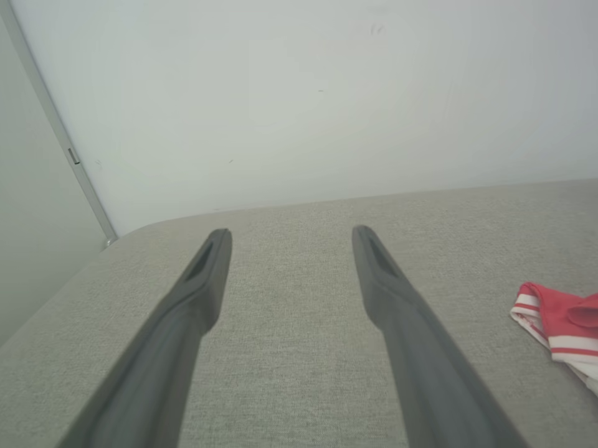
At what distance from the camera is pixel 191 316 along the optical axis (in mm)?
81

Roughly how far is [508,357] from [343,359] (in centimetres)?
12.1

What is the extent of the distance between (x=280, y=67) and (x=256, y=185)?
0.256 metres

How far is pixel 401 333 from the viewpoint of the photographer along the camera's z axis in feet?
0.227

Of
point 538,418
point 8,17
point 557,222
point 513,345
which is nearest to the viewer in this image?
point 538,418

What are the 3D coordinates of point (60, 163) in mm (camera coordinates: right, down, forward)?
(-508, -130, 649)

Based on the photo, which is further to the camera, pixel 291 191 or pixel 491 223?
pixel 291 191

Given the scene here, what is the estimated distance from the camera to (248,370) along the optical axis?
246 millimetres

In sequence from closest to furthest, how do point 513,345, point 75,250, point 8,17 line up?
point 513,345 → point 8,17 → point 75,250

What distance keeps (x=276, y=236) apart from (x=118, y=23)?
20.10 inches

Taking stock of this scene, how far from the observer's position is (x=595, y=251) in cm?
29.2

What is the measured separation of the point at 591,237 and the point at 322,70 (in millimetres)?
483

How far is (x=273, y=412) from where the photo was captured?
0.712 feet

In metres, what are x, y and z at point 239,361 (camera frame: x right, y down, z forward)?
(-0.048, 0.113, 0.255)

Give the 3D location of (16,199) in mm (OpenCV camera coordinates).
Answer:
(-512, -44, 549)

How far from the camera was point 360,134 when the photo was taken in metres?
0.622

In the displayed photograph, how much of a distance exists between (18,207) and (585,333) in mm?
798

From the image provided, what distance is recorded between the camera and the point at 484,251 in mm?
322

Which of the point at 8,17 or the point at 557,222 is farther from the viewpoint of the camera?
the point at 8,17

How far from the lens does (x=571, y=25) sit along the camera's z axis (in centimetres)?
48.9

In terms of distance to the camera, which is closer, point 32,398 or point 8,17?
point 32,398

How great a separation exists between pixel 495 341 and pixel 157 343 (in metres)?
0.251

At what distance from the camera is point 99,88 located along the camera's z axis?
2.015ft
